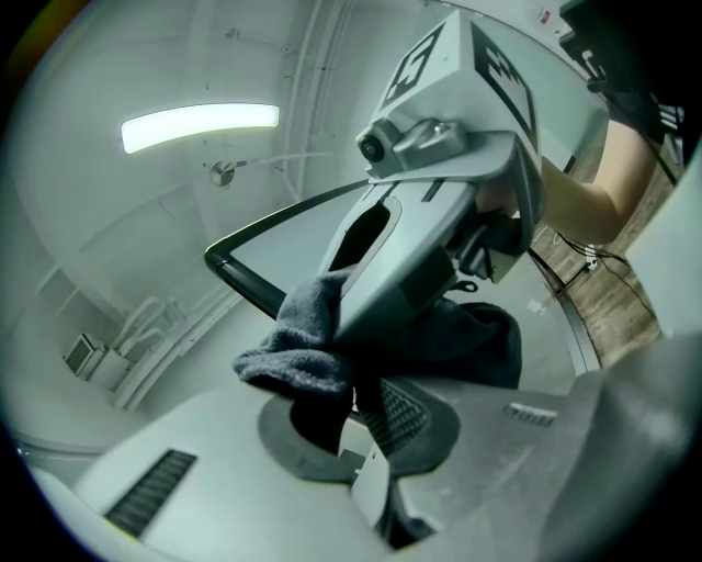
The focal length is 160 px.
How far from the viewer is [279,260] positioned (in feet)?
0.459

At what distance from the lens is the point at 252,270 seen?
4.97 inches

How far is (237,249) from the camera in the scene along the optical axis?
0.134m

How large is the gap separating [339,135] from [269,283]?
8.372 ft

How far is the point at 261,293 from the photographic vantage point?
11.7 centimetres

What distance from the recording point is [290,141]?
5.447ft

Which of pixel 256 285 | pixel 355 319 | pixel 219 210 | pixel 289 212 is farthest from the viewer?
pixel 219 210

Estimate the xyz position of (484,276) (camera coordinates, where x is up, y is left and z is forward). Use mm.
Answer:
(3, -100, 104)

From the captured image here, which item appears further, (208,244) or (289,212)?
(208,244)

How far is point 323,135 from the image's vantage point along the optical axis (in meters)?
1.770

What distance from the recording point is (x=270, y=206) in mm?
2077

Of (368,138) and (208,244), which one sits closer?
(368,138)

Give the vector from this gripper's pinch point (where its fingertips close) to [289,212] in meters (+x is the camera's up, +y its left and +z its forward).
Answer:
(0.139, 0.086, 0.081)

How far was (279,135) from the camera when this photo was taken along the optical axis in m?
1.554

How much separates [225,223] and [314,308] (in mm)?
2168

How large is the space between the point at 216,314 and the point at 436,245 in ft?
6.213

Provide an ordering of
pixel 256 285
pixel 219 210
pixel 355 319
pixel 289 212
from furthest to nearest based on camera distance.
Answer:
pixel 219 210
pixel 289 212
pixel 256 285
pixel 355 319

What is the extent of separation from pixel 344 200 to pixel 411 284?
221 millimetres

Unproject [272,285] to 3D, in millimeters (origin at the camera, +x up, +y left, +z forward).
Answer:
(-4, 62, 123)

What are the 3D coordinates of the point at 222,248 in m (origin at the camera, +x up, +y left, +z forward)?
(0.030, 0.120, 0.130)

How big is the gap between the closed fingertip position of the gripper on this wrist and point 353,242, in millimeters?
84

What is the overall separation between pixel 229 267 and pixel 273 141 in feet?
7.982

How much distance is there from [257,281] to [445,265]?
5.21 inches

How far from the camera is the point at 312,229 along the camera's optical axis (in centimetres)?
18.0
